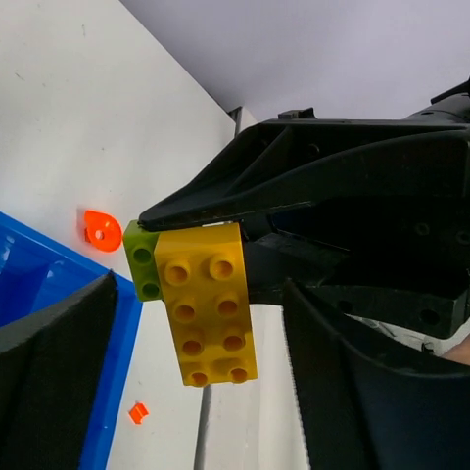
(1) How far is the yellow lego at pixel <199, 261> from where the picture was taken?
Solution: approx. 5.4 inches
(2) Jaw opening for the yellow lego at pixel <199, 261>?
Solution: approx. 1.2 inches
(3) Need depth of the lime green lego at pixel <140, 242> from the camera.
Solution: approx. 6.0 inches
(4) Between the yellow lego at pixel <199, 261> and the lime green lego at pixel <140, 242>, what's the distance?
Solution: approx. 1.2 inches
